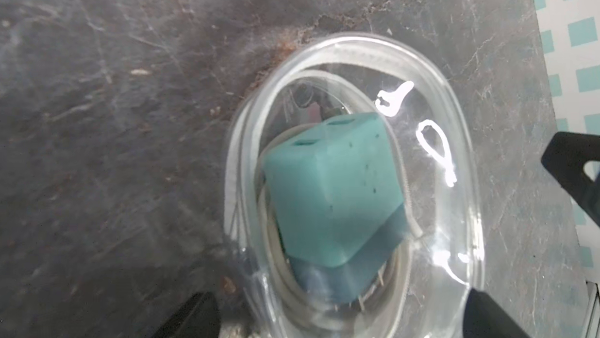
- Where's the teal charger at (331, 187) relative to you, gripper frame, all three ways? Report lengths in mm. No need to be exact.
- 2 mm left, 32 mm up, 13 mm forward
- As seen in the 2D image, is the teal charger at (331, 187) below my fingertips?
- no
